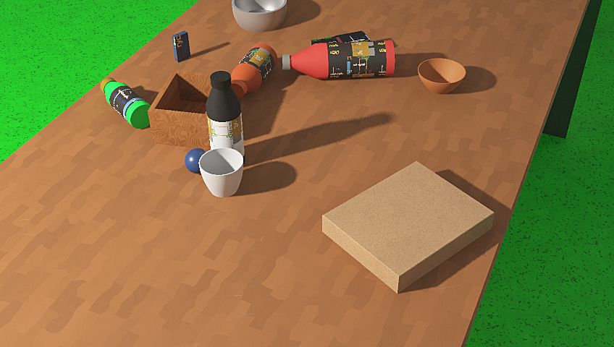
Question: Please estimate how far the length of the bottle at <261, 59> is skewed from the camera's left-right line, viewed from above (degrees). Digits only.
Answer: 69

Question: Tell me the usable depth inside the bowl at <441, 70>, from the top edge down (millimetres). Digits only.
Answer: 32

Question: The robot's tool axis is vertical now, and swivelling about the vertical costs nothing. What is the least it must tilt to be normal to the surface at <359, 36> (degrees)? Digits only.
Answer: 1

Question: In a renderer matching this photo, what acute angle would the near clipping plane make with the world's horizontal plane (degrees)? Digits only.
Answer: 50

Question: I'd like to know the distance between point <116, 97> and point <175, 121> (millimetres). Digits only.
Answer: 142

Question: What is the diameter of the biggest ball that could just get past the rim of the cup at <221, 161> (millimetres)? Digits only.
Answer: 63

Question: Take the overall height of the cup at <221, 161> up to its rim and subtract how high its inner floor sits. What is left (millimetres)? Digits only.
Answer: 45

